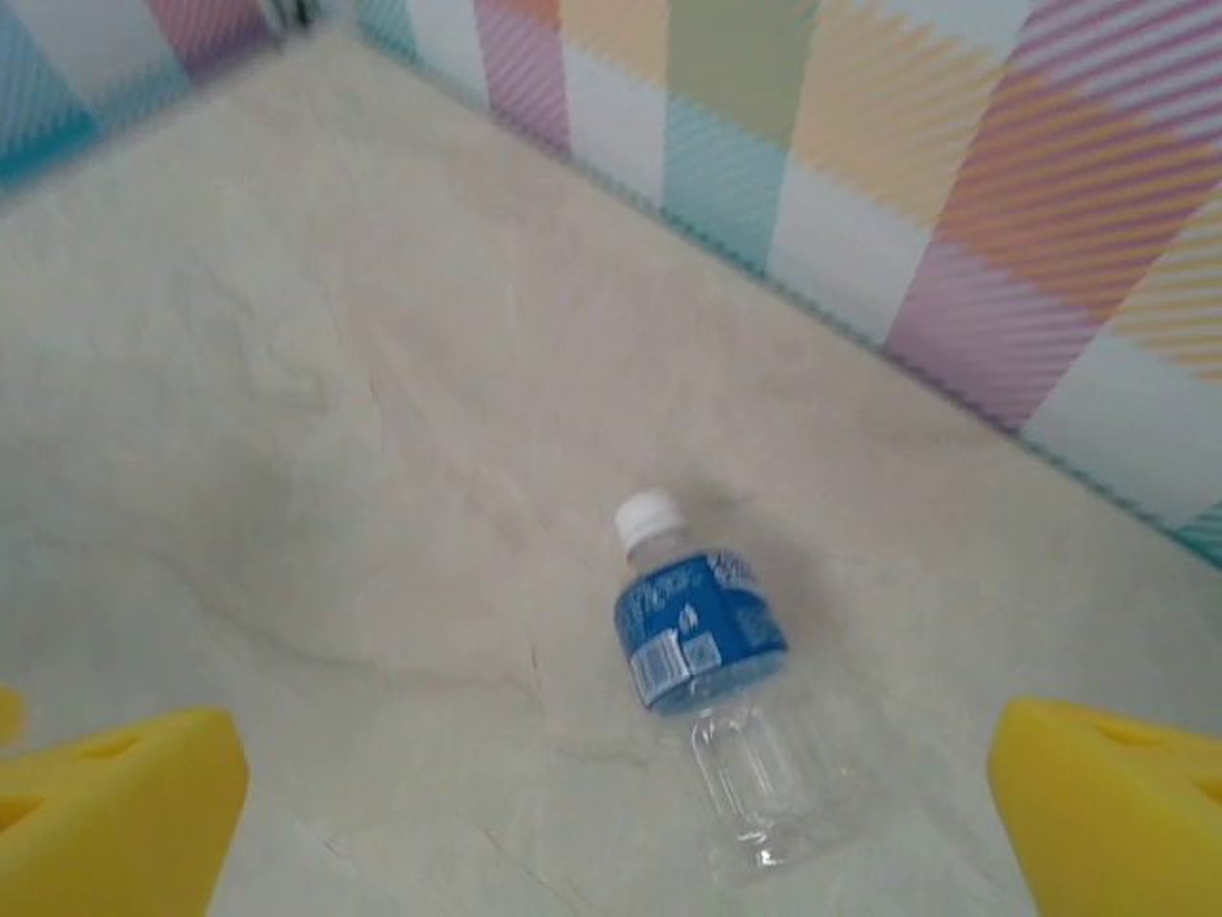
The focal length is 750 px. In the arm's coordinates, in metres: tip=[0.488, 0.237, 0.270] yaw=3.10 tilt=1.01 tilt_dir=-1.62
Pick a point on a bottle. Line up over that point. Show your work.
Bottle: pixel (707, 669)
Going straight down, the gripper lands at: (617, 866)
Gap right in the picture ≈ 0.035 m
Gap up in the picture ≈ 0.063 m
Picture right, in the arm's axes = (cos(yaw), sin(yaw)) = (cos(3.10), sin(3.10)) = (-0.999, 0.042)
Picture up, in the arm's axes = (-sin(yaw), cos(yaw)) = (-0.042, -0.999)
Move = gap right × picture right + gap up × picture up = 0.035 × (-0.999, 0.042) + 0.063 × (-0.042, -0.999) = (-0.038, -0.061) m
Goal = tip + move = (0.488, 0.237) + (-0.038, -0.061) = (0.450, 0.176) m
Distance to move = √((-0.038)² + (-0.061)²) = 0.072 m
Lined up before the move (within 0.02 m)? 0.072 ≥ 0.02, so no
